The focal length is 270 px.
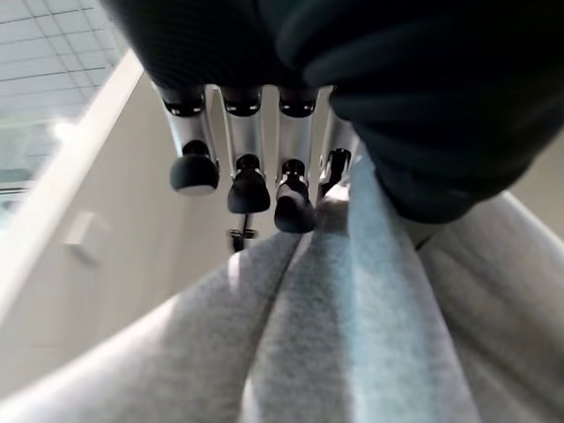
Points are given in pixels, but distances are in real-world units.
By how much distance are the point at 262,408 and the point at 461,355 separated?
5.6 cm

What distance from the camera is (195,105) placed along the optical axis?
99 millimetres

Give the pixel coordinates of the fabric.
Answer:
[353,334]

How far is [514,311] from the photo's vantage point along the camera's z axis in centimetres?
7.7

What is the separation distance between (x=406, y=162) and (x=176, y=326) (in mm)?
72

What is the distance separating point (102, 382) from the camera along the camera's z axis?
69 mm

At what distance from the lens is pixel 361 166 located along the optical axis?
10.1 centimetres

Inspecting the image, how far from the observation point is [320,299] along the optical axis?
0.087 meters

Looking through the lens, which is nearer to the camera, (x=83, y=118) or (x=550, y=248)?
(x=550, y=248)

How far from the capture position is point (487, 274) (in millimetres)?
81

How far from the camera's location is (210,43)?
2.38 inches

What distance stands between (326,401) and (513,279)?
6.4 cm

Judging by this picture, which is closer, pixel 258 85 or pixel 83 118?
pixel 258 85

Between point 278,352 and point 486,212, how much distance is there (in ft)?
0.262

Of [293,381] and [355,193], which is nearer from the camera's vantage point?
[293,381]

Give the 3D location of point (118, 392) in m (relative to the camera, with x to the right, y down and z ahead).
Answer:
(-0.042, 0.041, 0.068)

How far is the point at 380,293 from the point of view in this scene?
0.079m

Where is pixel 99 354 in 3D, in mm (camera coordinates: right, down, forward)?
(-51, 35, 75)
